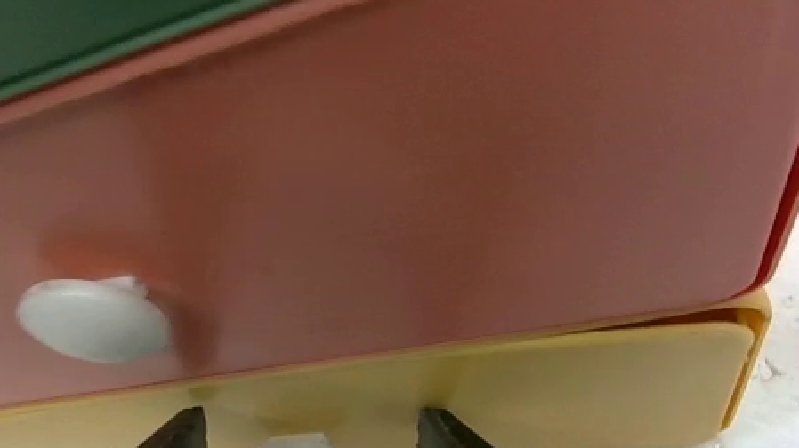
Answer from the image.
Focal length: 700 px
> If each half of the frame held a separate inventory, which half's inventory, left or right, would contain the white knob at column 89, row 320?
left
> Which half of the picture would contain the white knob, right or left, after a flip that keeps the left and right edges where they are?
left
